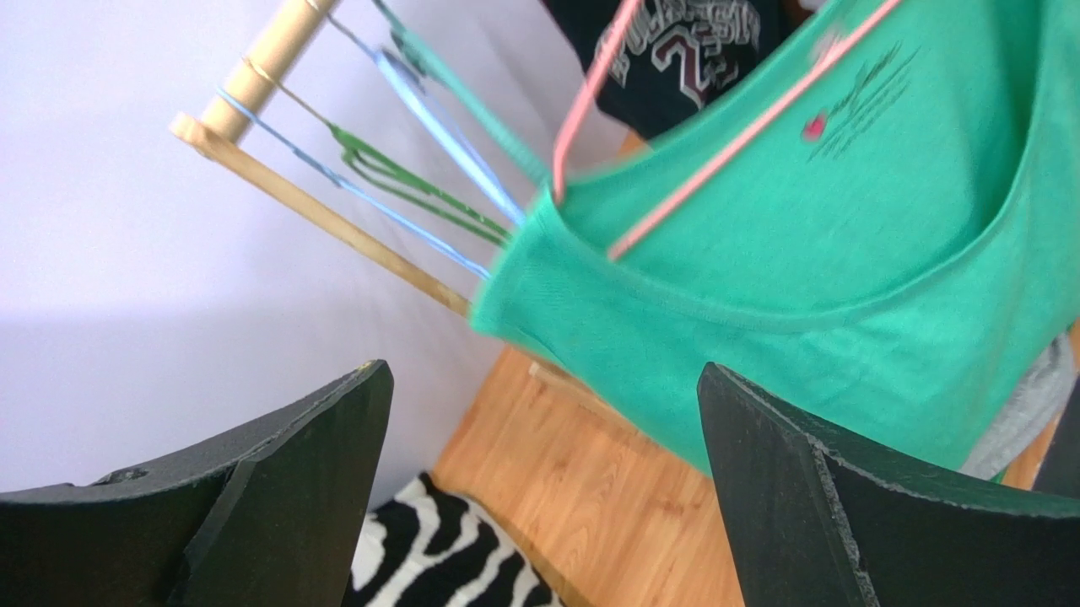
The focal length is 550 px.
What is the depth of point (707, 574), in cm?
59.2
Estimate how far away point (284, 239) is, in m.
0.700
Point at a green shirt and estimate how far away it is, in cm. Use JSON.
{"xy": [861, 271], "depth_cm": 32.9}
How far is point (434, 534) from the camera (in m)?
0.671
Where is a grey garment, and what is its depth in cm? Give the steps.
Pixel: (1044, 389)
Endpoints: (1009, 399), (1046, 425)
Size in the image = sqrt((1046 - 1009)^2 + (425 - 399)^2) = 45 px
Physical size: about 3.2 cm
Depth = focal length * physical size / size in the image = 550 * 3.2 / 45 = 39.1 cm
